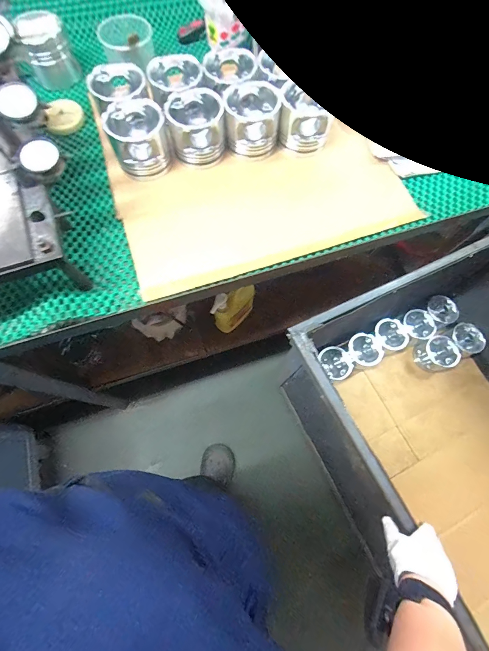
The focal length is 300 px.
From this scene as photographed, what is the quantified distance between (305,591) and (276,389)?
654mm

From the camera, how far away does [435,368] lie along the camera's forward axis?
1156 millimetres

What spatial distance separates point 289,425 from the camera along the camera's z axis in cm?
122.7

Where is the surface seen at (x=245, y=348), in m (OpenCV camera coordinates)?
(0.006, 0.103, 1.343)

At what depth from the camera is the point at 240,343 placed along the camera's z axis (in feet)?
3.599

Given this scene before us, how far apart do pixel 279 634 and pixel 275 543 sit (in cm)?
22.4

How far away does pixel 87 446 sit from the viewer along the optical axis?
1.174 metres

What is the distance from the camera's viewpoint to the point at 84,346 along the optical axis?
2.957ft

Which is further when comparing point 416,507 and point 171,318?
point 416,507

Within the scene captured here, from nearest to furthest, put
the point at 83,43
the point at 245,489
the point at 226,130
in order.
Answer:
the point at 226,130 → the point at 83,43 → the point at 245,489

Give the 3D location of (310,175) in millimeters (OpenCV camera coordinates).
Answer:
(162, -367, 734)

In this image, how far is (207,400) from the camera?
132.3 cm

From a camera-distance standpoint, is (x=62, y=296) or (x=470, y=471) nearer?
(x=62, y=296)

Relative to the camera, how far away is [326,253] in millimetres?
607

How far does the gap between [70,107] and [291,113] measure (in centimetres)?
53.3

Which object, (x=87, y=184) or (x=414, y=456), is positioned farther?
(x=414, y=456)

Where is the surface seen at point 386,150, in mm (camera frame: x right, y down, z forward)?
(317, -391, 668)

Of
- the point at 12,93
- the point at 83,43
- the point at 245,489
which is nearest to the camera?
the point at 12,93

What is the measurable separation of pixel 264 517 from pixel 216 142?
47.45 inches

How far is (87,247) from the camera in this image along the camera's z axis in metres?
0.598

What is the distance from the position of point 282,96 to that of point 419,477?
1.223 metres

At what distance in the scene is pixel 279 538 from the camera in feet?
3.464

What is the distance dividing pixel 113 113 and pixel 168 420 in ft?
3.545
